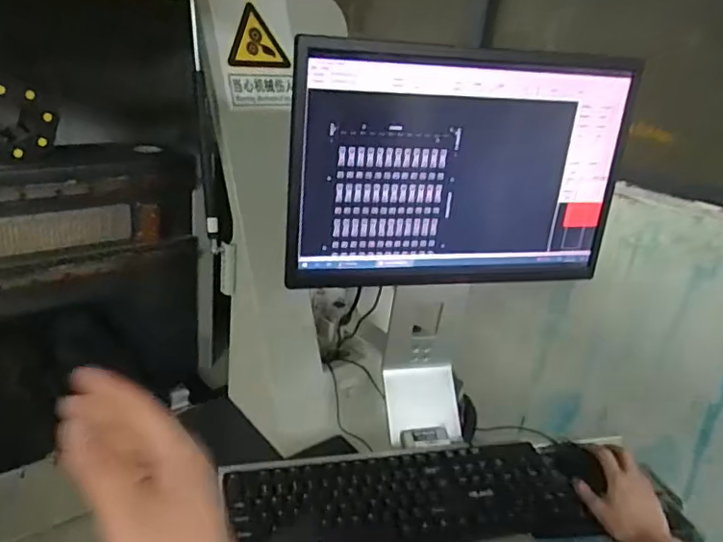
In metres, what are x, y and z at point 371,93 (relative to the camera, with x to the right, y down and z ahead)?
(0.010, -0.199, 0.636)

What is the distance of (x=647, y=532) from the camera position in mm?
693

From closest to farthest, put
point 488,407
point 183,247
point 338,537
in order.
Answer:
1. point 338,537
2. point 183,247
3. point 488,407

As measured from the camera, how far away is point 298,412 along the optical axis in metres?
0.928

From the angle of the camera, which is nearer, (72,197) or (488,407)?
(72,197)

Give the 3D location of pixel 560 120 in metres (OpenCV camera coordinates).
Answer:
(0.245, -0.187, 0.724)

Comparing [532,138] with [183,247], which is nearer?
[532,138]

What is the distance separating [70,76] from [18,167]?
2.594ft

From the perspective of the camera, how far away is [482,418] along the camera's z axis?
73.97 inches

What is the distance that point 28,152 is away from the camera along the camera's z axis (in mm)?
970

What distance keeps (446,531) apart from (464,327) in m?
1.236

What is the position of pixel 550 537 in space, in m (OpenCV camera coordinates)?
(0.230, 0.327, 0.715)

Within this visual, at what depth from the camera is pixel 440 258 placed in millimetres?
734

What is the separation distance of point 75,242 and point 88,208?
76 millimetres

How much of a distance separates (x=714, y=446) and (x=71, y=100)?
2095 mm

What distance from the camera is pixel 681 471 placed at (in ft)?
4.473

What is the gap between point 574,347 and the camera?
1.636 m

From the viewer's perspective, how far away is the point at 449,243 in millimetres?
735

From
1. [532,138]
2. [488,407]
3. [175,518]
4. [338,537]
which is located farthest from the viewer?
[488,407]

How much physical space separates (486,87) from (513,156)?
3.76 inches

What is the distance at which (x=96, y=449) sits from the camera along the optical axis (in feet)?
0.939

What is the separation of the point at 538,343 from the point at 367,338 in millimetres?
827

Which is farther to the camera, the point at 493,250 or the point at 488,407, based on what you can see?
the point at 488,407
